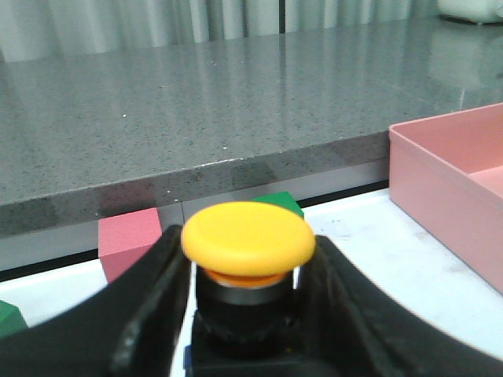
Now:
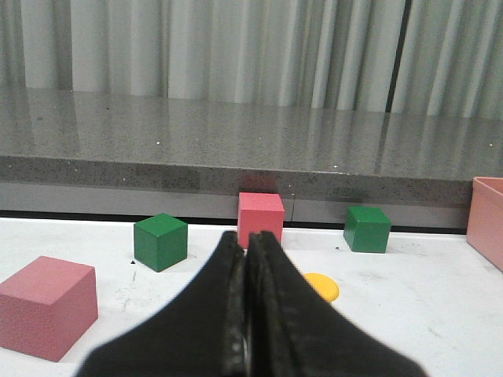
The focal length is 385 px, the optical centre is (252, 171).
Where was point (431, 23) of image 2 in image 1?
out of view
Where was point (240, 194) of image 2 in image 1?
[101, 222]
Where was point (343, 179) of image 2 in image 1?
[237, 166]
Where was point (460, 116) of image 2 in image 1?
[358, 23]
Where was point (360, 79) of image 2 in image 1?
out of view
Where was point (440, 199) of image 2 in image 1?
[355, 159]
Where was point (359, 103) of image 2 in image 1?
[249, 26]
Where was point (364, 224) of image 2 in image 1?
hidden
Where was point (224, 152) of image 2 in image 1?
[68, 159]
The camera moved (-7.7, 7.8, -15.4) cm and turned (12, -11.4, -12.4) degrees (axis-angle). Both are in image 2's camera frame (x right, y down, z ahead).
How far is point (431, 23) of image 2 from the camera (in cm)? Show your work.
Same point in image 1: out of view, so can't triangulate
Depth by eye ≈ 113.7 cm
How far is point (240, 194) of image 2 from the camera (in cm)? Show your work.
Same point in image 1: (101, 222)
Lens distortion: small
Without the rotation = (101, 222) rotated by (-12, 11.4, 12.4) degrees = (164, 276)
Disparity in y = 276 − 194 = 82 px
Pixels from centre = 276 − 171 = 105 px
Depth = (focal length × move down − pixels from centre × move ahead) / disparity = (385 × 7.8 − 105 × (-15.4)) / 82 = (3003 − (-1617)) / 82 = 4620 / 82 = 56.3 cm
